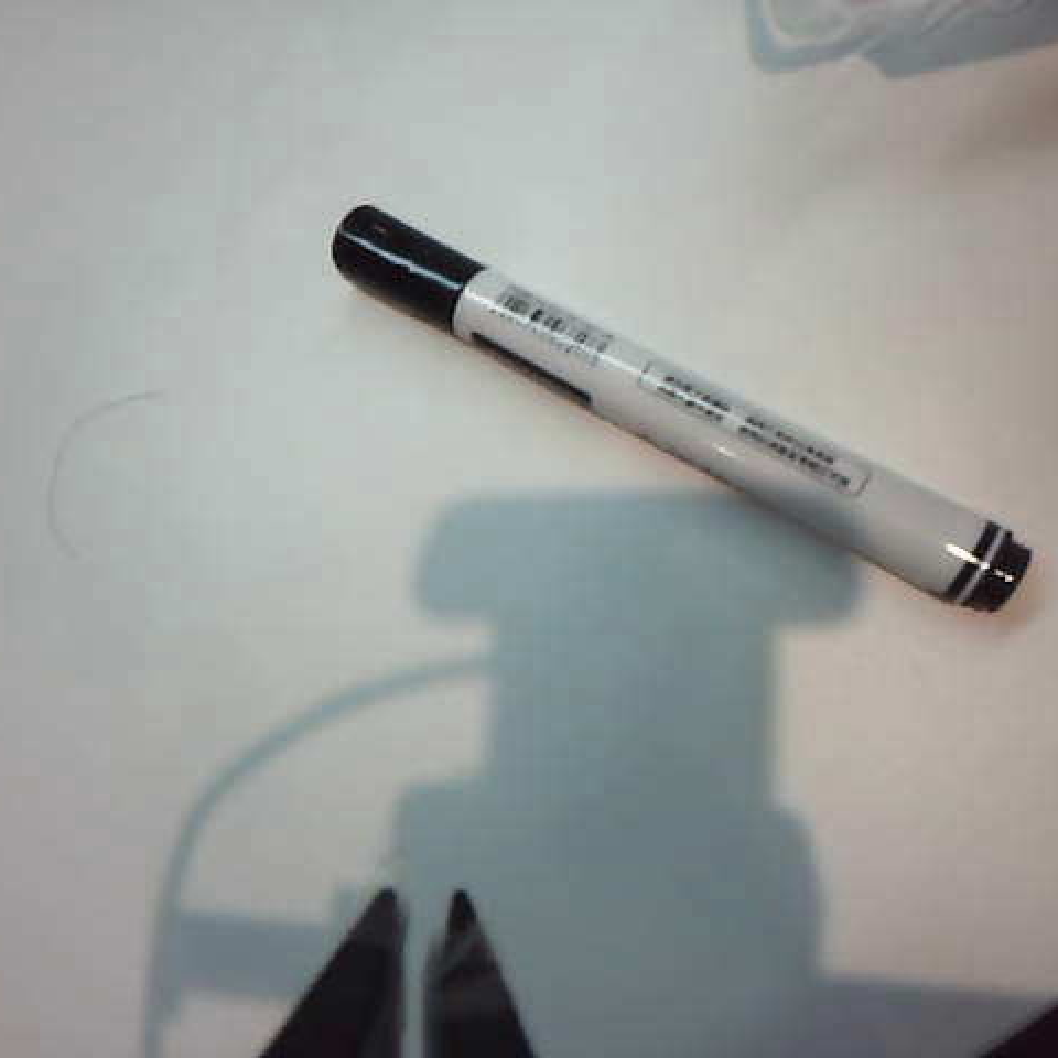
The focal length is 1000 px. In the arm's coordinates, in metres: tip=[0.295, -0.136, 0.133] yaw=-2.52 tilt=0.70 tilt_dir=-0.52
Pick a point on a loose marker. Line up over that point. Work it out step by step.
Loose marker: at (675, 406)
Spot straight below the gripper: (642, 795)
Offset right in the image ~ 0.009 m
Offset up in the image ~ 0.071 m
Image right, in the arm's axes = (cos(yaw), sin(yaw)) = (cos(-2.52), sin(-2.52)) = (-0.813, -0.582)
Image up, in the arm's axes = (-sin(yaw), cos(yaw)) = (0.582, -0.813)
Move = offset right * image right + offset up * image up = 0.009 * (-0.813, -0.582) + 0.071 * (0.582, -0.813) = (0.034, -0.063) m
New position = tip + move = (0.295, -0.136) + (0.034, -0.063) = (0.329, -0.199) m
Length of the move = sqrt(0.034**2 + (-0.063)**2) = 0.072 m
Lined up before moving (within 0.02 m)? 0.072 >= 0.02, so no
